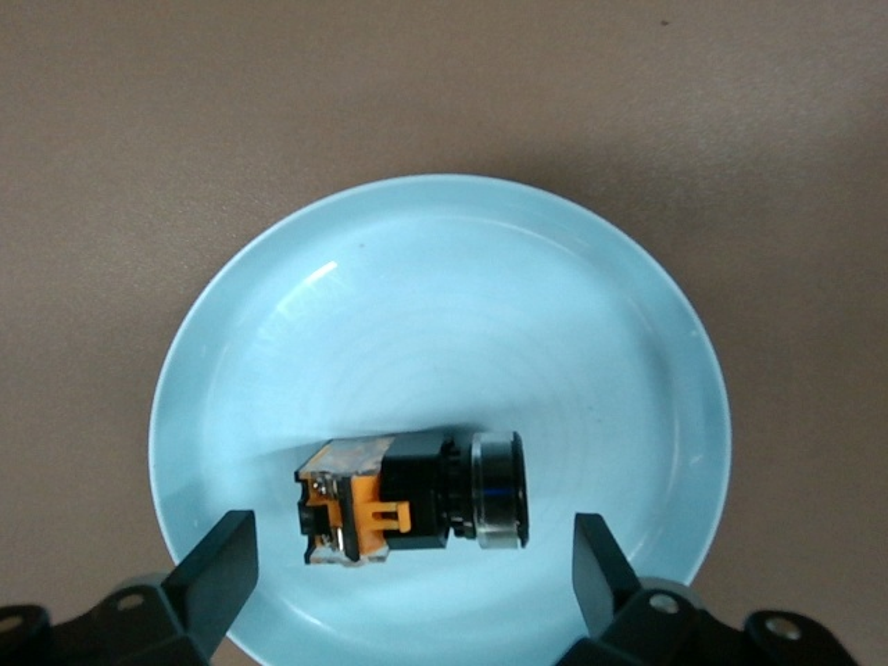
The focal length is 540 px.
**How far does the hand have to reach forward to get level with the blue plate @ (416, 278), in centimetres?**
1.6 centimeters.

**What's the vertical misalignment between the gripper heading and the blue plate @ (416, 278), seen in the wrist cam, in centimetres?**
8.1 centimeters up.

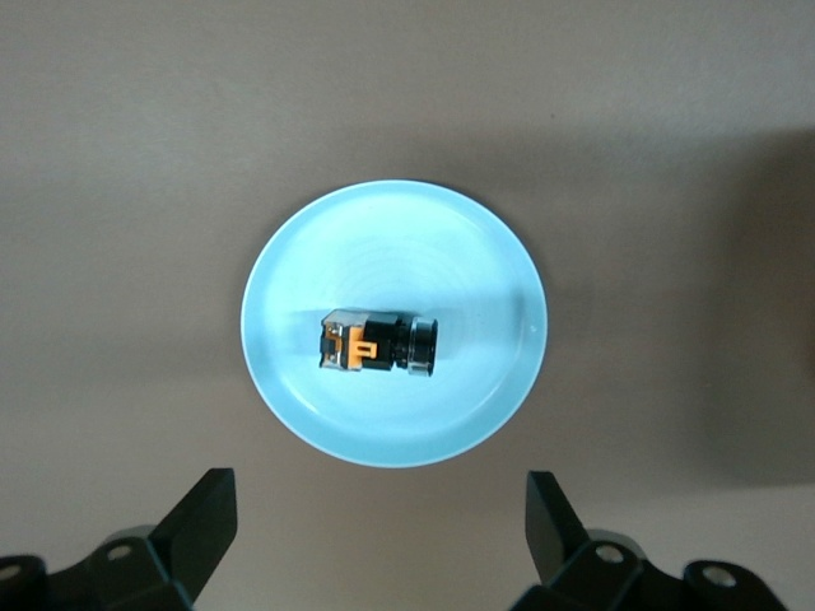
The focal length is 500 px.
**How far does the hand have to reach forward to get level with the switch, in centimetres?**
12.0 centimeters.

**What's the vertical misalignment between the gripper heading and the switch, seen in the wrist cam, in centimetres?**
3.2 centimeters up.

